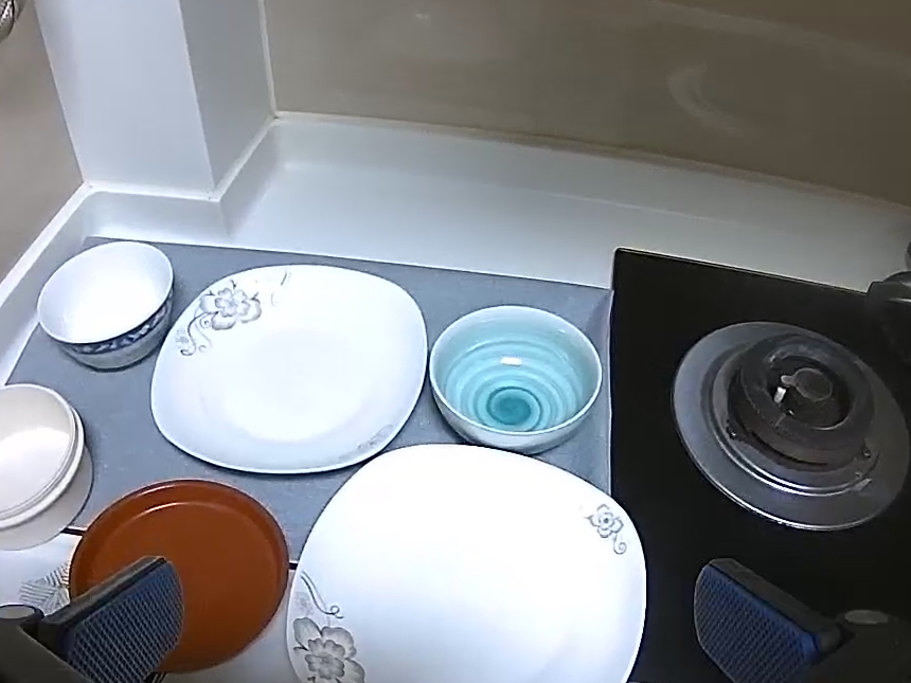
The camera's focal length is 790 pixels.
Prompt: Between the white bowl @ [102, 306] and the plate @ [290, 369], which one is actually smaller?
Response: The white bowl.

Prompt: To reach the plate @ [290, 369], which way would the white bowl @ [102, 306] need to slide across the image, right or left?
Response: Right.

